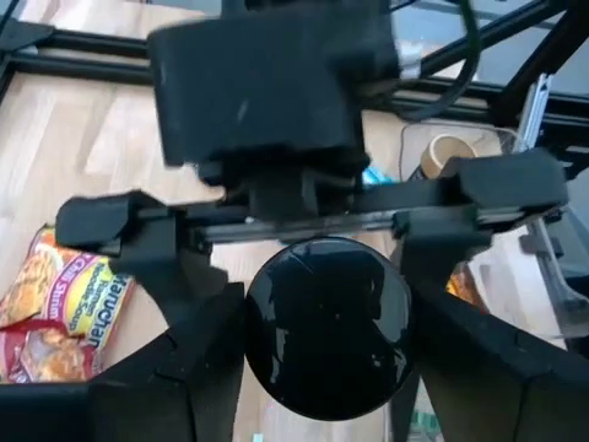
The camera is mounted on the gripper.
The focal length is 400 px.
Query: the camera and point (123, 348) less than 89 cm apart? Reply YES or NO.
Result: YES
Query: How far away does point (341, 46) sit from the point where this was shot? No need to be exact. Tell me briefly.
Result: That's 9 cm.
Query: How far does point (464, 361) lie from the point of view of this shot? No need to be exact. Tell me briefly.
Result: It's 8 cm away.
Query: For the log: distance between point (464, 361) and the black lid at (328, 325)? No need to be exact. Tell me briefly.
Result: Around 3 cm, point to point.
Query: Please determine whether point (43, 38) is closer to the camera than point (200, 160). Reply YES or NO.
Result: NO
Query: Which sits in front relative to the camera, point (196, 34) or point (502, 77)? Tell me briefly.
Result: It looks like point (196, 34) is nearer.
